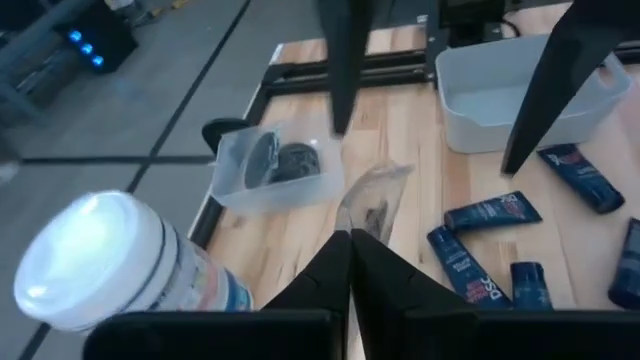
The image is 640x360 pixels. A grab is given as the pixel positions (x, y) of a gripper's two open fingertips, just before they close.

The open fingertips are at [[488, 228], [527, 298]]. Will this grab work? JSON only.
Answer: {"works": false, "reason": "too_narrow"}

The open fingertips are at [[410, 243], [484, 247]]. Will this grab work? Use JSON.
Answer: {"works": true}

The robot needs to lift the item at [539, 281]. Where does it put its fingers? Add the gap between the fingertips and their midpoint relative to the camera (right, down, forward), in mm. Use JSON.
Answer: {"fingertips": [[460, 296], [476, 255]], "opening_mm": 52, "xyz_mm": [159, 100, 351]}

